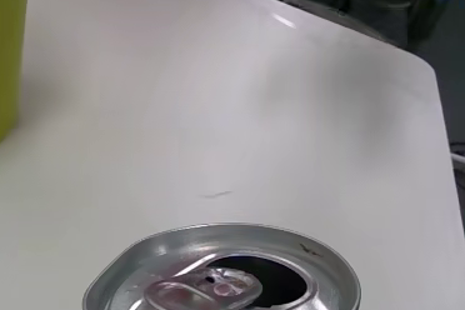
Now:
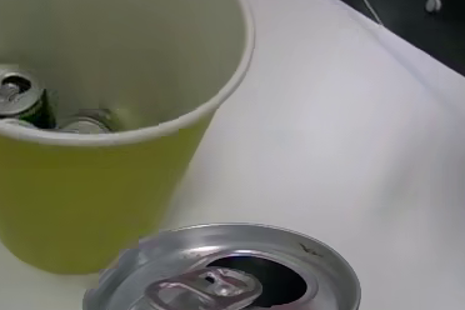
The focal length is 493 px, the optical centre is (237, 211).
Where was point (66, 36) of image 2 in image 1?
out of view
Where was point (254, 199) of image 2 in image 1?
[123, 102]
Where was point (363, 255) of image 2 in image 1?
[250, 140]
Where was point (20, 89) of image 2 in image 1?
out of view
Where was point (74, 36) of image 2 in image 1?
out of view
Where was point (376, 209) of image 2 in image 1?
[255, 105]
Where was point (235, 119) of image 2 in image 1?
[92, 43]
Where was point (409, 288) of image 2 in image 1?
[304, 162]
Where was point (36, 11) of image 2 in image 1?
out of view
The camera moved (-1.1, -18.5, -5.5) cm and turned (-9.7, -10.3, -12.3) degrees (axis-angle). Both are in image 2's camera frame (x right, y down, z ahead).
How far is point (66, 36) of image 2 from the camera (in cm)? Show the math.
In image 1: out of view, so can't triangulate
Depth by eye: about 40.2 cm
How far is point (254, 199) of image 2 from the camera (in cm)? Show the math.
In image 1: (123, 102)
Lens distortion: small
With the camera's turn undone = (123, 102) rotated by (9.7, 10.3, 12.3) degrees = (245, 0)
Disparity in y = 0 - 199 = -199 px
Pixels from centre = 0 - 211 = -211 px
Depth = (focal length * move down - pixels from centre * move ahead) / disparity = (493 * (-18.5) - (-211) * (-5.5)) / (-199) = (-9120.5 - 1160.5) / (-199) = -10281 / (-199) = 51.7 cm
